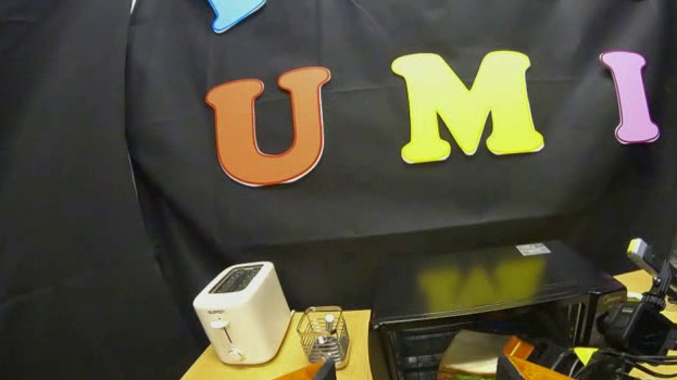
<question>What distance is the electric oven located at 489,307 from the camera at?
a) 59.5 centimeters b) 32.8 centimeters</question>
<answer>b)</answer>
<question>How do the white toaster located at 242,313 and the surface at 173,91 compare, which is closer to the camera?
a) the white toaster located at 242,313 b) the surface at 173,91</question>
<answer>a)</answer>
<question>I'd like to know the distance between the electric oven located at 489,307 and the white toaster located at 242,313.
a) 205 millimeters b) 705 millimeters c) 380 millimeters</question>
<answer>c)</answer>
